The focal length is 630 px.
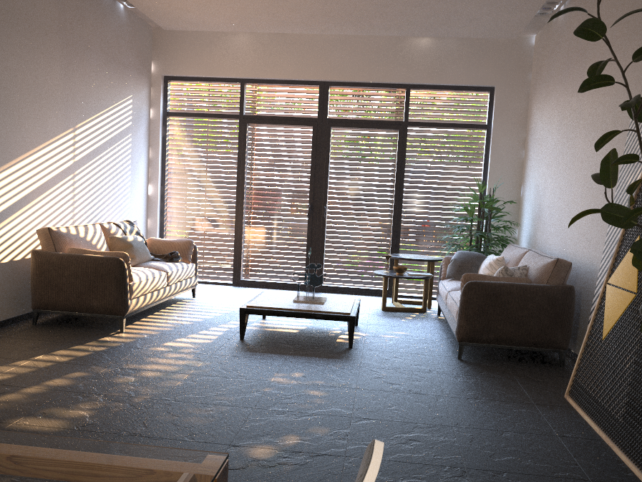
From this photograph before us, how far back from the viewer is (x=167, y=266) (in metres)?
7.02

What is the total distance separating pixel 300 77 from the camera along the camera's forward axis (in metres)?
8.72

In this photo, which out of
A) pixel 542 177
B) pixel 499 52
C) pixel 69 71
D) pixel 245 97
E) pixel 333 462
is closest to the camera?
pixel 333 462

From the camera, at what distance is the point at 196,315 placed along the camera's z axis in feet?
22.0

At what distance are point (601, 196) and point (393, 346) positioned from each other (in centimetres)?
218

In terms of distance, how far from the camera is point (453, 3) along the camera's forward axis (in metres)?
6.83

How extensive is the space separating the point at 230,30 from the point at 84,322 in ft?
14.3

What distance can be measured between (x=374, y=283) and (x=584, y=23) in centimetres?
616

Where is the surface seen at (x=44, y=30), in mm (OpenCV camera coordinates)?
(-2658, -2021, 6162)

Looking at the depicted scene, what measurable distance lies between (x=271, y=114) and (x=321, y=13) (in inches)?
74.1

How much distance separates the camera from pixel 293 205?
9.00 m

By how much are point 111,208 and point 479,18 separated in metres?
4.89

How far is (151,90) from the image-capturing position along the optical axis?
8939mm

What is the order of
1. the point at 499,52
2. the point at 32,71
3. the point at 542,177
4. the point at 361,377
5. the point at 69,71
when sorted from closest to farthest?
the point at 361,377, the point at 32,71, the point at 69,71, the point at 542,177, the point at 499,52

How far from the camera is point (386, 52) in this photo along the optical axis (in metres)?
8.58

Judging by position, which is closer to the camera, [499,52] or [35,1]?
[35,1]

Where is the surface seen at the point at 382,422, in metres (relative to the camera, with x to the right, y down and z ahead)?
(0.37, 1.08, 3.73)

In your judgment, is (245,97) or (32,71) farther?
(245,97)

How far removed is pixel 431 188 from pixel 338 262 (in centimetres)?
165

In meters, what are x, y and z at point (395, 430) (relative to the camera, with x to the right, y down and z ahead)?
(0.43, 1.09, 3.61)

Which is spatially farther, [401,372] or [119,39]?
[119,39]

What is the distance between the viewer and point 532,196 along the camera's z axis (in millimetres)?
7807

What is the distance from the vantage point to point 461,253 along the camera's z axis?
719cm
